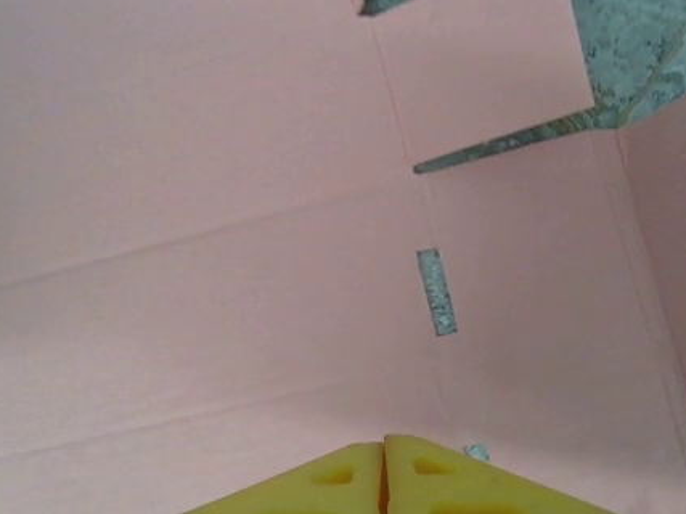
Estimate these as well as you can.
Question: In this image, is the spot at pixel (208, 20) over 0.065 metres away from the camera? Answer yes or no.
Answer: yes

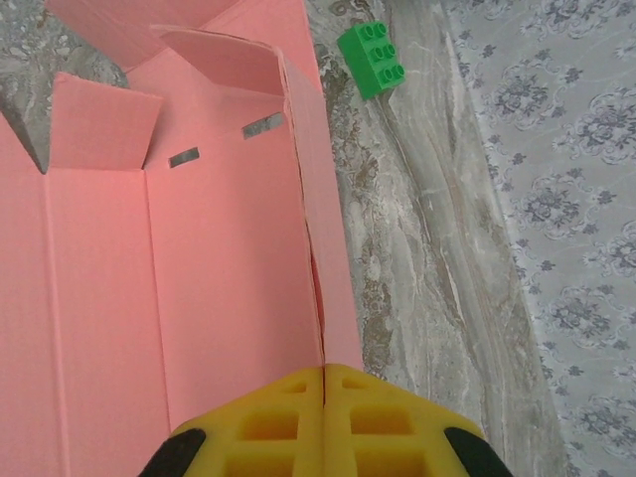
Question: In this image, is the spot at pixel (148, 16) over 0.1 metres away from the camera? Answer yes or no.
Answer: yes

